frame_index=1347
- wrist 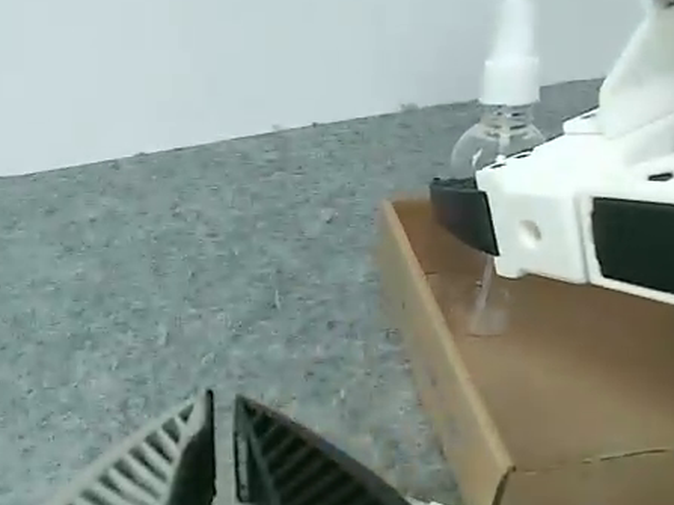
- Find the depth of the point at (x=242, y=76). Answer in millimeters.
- 554 mm
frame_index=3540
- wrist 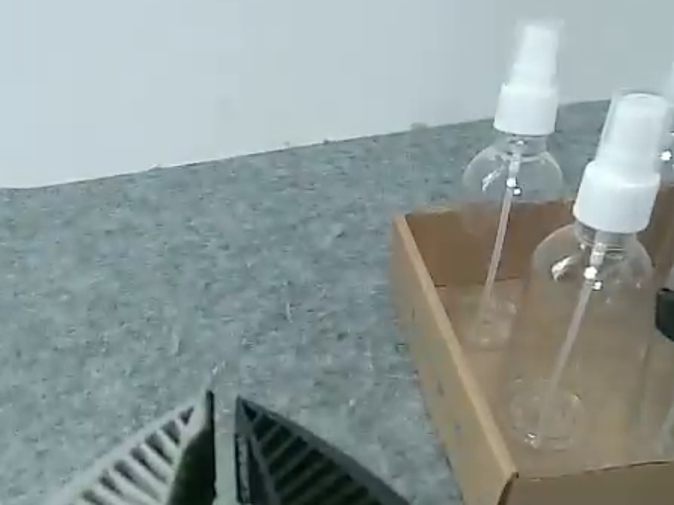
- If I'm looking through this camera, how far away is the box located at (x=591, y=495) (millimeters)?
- 247 mm
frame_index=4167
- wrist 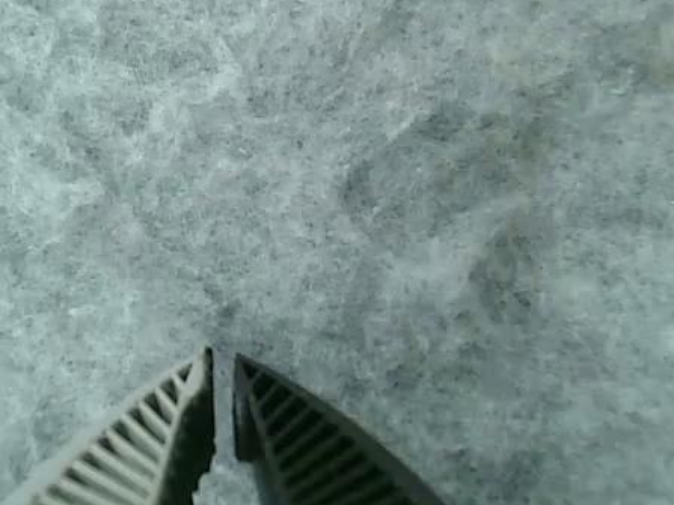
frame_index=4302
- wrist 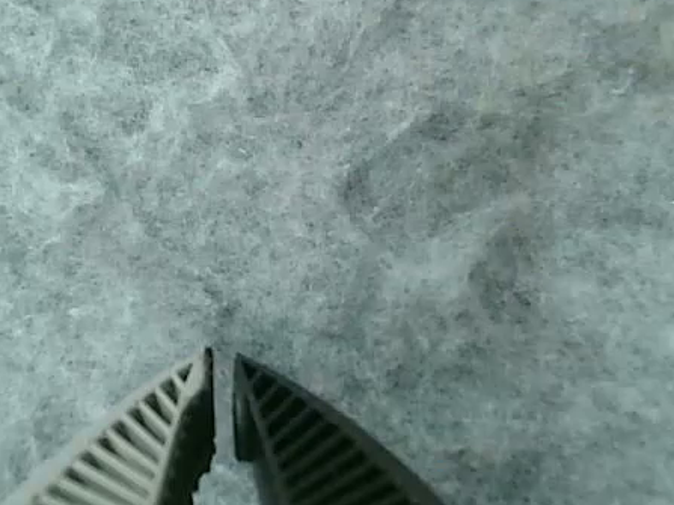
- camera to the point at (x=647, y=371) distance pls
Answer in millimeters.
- 144 mm
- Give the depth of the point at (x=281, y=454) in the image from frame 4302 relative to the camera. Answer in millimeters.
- 101 mm
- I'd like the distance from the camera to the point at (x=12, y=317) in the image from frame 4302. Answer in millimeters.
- 140 mm
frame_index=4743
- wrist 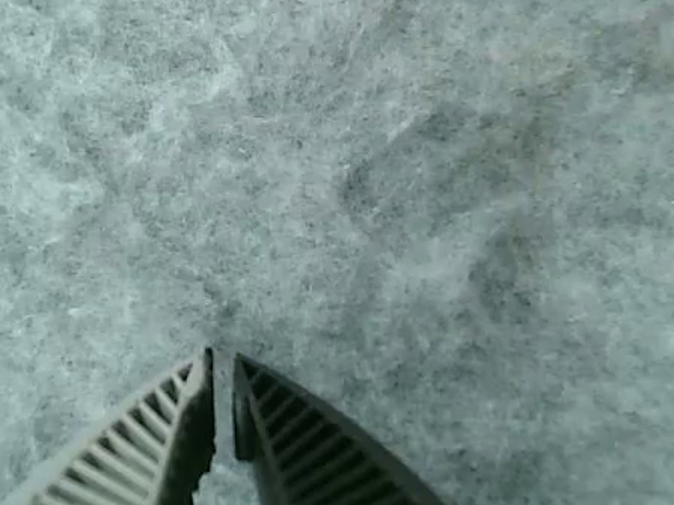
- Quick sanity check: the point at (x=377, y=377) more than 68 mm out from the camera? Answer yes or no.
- yes
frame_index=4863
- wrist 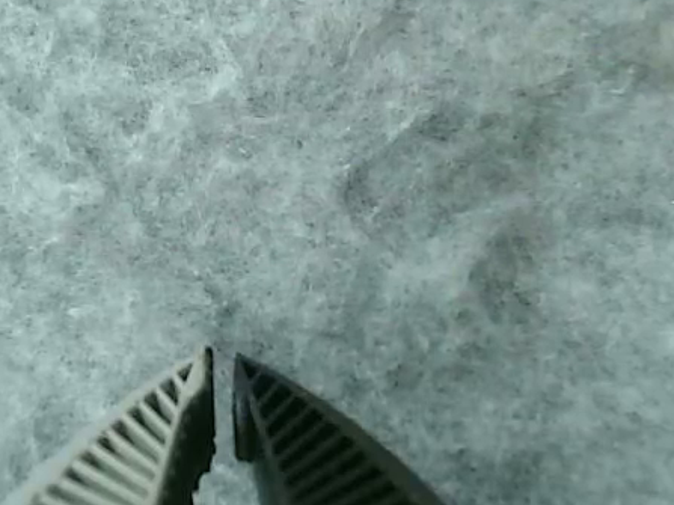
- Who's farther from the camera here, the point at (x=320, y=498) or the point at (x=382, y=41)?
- the point at (x=382, y=41)
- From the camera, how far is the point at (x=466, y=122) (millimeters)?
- 157 mm
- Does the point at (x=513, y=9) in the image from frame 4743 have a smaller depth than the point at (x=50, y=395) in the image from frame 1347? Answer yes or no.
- yes
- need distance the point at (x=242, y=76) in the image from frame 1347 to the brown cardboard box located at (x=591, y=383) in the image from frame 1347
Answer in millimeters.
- 355 mm
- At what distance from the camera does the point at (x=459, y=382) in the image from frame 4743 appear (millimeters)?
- 141 mm
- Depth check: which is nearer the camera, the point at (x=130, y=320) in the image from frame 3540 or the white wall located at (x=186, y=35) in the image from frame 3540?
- the point at (x=130, y=320) in the image from frame 3540
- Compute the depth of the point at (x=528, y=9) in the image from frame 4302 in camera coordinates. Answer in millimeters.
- 166 mm
